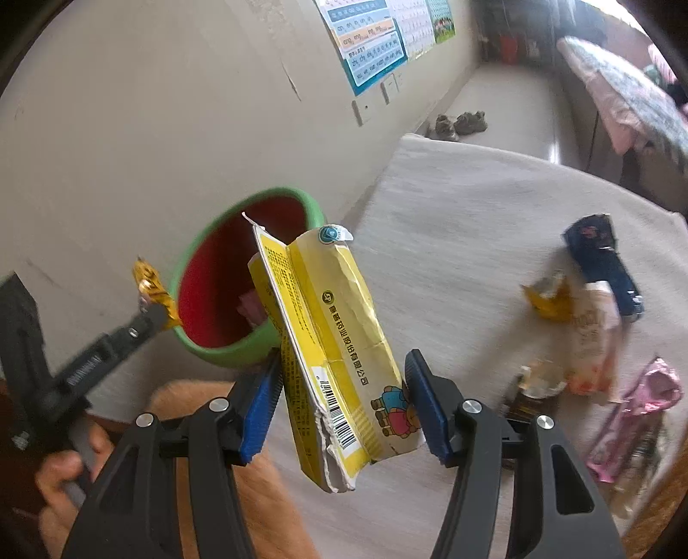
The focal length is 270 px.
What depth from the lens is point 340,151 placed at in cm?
65.0

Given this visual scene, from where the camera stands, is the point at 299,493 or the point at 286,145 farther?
the point at 286,145

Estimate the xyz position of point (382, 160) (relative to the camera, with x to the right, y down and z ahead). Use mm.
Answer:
(132, -444, 819)

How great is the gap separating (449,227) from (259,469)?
0.288m

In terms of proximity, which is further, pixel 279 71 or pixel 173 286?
pixel 279 71

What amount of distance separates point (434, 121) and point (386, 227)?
1.111 metres

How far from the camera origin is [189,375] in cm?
52.2

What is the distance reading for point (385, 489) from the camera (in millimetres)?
164

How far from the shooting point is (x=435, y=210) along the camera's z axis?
0.876 feet

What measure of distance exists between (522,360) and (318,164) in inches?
24.18

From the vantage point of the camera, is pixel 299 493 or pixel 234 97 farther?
pixel 234 97

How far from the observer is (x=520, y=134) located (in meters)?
0.851

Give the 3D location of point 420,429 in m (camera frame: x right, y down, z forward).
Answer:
(0.032, 0.057, 0.095)

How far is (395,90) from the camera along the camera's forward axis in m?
0.714

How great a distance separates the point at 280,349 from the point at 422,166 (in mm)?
296

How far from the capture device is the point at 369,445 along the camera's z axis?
3.77 inches

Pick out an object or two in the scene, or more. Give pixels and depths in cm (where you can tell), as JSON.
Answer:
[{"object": "dark blue wrapper", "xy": [602, 258]}, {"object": "white-orange packet", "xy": [593, 344]}, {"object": "small yellow wrapper", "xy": [550, 297], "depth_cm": 15.5}, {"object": "white cloth-covered table", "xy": [473, 207], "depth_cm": 25.3}, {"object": "flattened yellow carton", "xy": [339, 344], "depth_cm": 10.8}, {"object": "pink wrapper", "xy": [645, 409]}]

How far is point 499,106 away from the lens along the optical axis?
98.6cm
